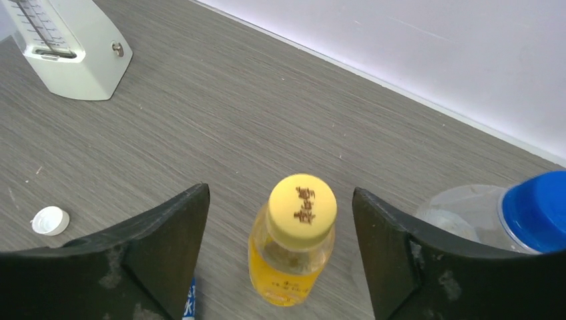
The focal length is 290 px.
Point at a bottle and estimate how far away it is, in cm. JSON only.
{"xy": [292, 236], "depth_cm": 11.9}
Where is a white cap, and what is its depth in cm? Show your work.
Pixel: (50, 223)
Edge pixels: (40, 211), (60, 232)
Apparent span = √((60 − 40)² + (232 − 211)²) = 29 px
Real span ≈ 3.3 cm
Depth = focal length × real span ÷ apparent span = 290 × 3.3 ÷ 29 = 33.0 cm
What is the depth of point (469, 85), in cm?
39.3
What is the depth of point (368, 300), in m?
0.303
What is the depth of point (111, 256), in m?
0.068
